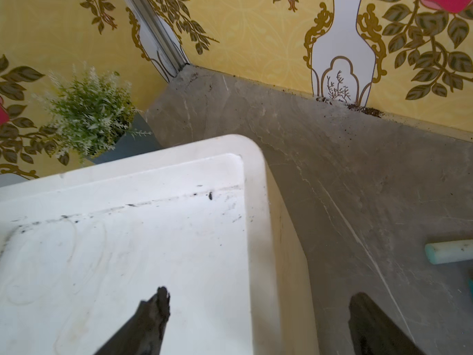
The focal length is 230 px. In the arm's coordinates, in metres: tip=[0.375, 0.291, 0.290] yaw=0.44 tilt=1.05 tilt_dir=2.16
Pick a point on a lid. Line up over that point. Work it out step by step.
Lid: pixel (118, 272)
Spot straight below the gripper: (270, 310)
Error right in the image ≈ -0.120 m
Error up in the image ≈ 0.025 m
Image right, in the arm's axes = (cos(yaw), sin(yaw)) = (cos(0.44), sin(0.44)) = (0.905, 0.426)
Image up, in the arm's axes = (-sin(yaw), cos(yaw)) = (-0.426, 0.905)
Move = error right * image right + error up * image up = -0.120 * (0.905, 0.426) + 0.025 * (-0.426, 0.905) = (-0.119, -0.028) m
Target = tip + move = (0.375, 0.291) + (-0.119, -0.028) = (0.256, 0.263) m
Length of the move = sqrt((-0.119)^2 + (-0.028)^2) = 0.122 m
Lined up before the move (within 0.02 m)? 0.122 >= 0.02, so no
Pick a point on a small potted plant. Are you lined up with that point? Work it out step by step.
Small potted plant: pixel (89, 115)
Spot straight below the gripper: (270, 310)
Error right in the image ≈ -0.292 m
Error up in the image ≈ 0.253 m
Image right, in the arm's axes = (cos(yaw), sin(yaw)) = (cos(0.44), sin(0.44)) = (0.905, 0.426)
Image up, in the arm's axes = (-sin(yaw), cos(yaw)) = (-0.426, 0.905)
Move = error right * image right + error up * image up = -0.292 * (0.905, 0.426) + 0.253 * (-0.426, 0.905) = (-0.372, 0.105) m
Target = tip + move = (0.375, 0.291) + (-0.372, 0.105) = (0.003, 0.396) m
Length of the move = sqrt((-0.372)^2 + 0.105^2) = 0.387 m
Lined up (within 0.02 m)? 0.387 >= 0.02, so no
